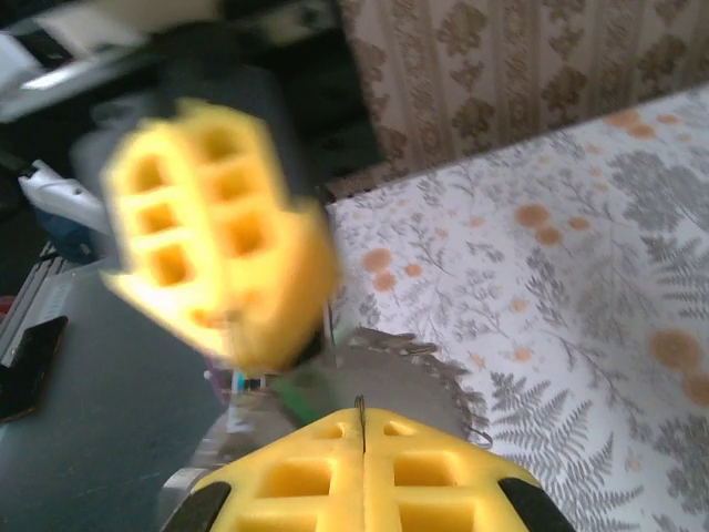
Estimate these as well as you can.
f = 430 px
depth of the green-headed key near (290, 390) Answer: Around 10.9 centimeters
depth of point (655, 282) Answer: Around 43.5 centimeters
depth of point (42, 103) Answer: Around 11.6 centimeters
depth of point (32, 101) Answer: Around 11.7 centimeters
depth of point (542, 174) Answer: Around 57.9 centimeters
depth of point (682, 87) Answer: Around 67.5 centimeters
